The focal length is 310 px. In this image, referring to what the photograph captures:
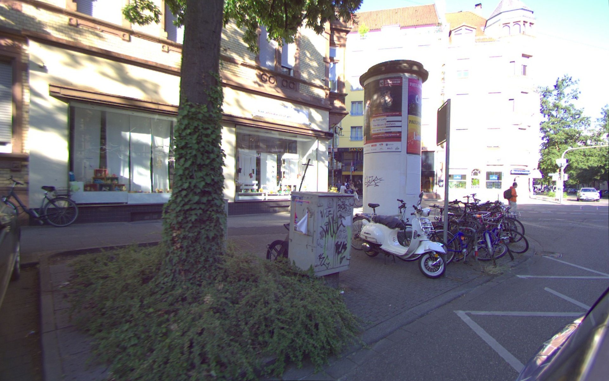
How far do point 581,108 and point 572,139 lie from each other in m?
5.43

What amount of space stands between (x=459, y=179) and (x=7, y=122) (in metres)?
40.0

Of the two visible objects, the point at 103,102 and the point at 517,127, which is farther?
the point at 517,127

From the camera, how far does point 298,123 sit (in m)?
13.2

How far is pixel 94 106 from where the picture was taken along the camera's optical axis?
8.70m

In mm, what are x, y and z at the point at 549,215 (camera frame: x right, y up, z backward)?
(12080, -1315, -15258)

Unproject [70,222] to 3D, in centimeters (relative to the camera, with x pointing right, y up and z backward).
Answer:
(-573, -86, -785)

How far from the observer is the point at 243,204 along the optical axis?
37.9 feet

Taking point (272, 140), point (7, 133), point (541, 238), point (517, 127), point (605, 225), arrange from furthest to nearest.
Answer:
1. point (517, 127)
2. point (272, 140)
3. point (605, 225)
4. point (541, 238)
5. point (7, 133)

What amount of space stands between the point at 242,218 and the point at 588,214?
55.9 feet

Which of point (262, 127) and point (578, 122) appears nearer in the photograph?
point (262, 127)

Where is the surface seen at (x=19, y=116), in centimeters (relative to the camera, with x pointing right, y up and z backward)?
(-681, 164, -764)

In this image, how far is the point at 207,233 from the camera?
20.1 feet

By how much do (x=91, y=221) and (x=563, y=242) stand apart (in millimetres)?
12782

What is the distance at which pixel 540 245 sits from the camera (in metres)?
8.18

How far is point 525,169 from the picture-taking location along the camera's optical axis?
32.0 metres

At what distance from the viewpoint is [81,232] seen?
707cm

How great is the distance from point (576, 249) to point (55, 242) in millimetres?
11570

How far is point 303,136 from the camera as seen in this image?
1377cm

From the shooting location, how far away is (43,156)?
7.82 meters

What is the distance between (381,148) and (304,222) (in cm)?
411

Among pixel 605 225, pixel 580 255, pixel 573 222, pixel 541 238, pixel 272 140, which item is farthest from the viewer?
pixel 272 140

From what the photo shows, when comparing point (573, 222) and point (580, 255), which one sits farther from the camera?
point (573, 222)
